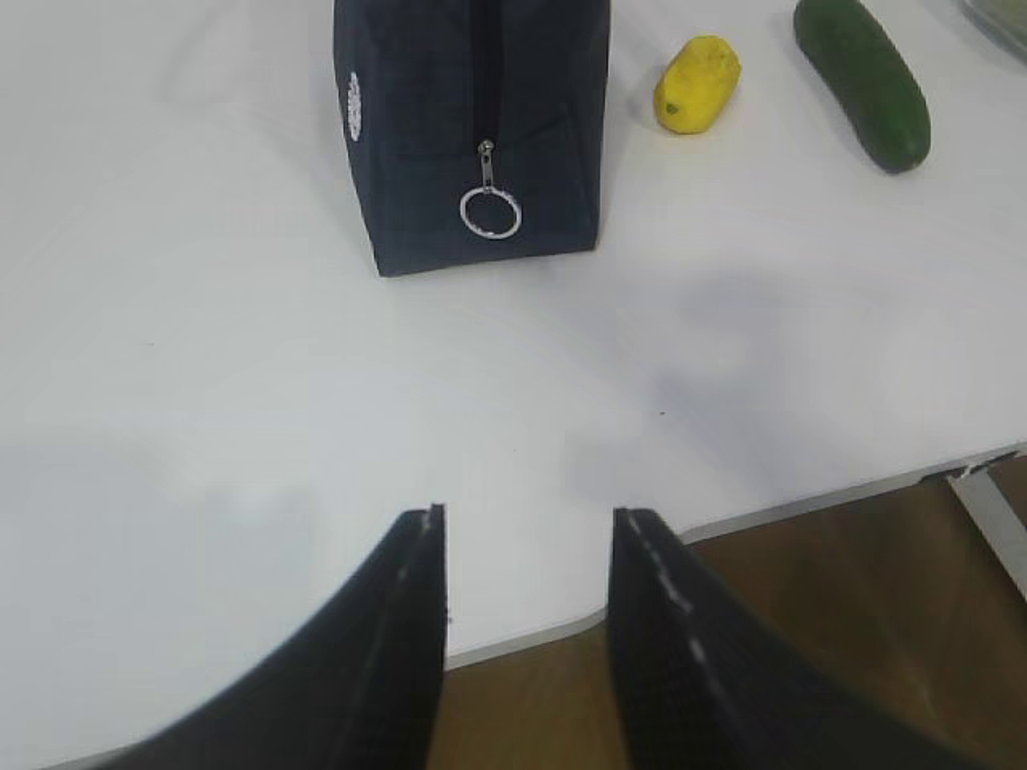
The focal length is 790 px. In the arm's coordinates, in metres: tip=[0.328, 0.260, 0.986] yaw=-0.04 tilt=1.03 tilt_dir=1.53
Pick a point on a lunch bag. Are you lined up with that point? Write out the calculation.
Lunch bag: pixel (474, 121)
Spot straight below the gripper: below the image
Error right in the image ≈ -0.022 m
Error up in the image ≈ 0.245 m
Image right, in the arm's axes = (cos(yaw), sin(yaw)) = (cos(-0.04), sin(-0.04)) = (0.999, -0.040)
Image up, in the arm's axes = (-sin(yaw), cos(yaw)) = (0.040, 0.999)
Move = error right · image right + error up · image up = -0.022 · (0.999, -0.040) + 0.245 · (0.040, 0.999) = (-0.012, 0.246) m
New position = tip + move = (0.328, 0.260) + (-0.012, 0.246) = (0.316, 0.506) m
Distance to move = √((-0.012)² + 0.246²) = 0.246 m
Lined up (within 0.02 m)? 0.246 ≥ 0.02, so no
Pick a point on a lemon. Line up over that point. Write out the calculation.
Lemon: pixel (698, 84)
Spot straight below the gripper: below the image
Error right in the image ≈ 0.103 m
Error up in the image ≈ 0.369 m
Image right, in the arm's axes = (cos(yaw), sin(yaw)) = (cos(-0.04), sin(-0.04)) = (0.999, -0.040)
Image up, in the arm's axes = (-sin(yaw), cos(yaw)) = (0.040, 0.999)
Move = error right · image right + error up · image up = 0.103 · (0.999, -0.040) + 0.369 · (0.040, 0.999) = (0.118, 0.365) m
New position = tip + move = (0.328, 0.260) + (0.118, 0.365) = (0.446, 0.625) m
Distance to move = √(0.118² + 0.365²) = 0.384 m
Lined up before moving (within 0.02 m)? 0.384 ≥ 0.02, so no
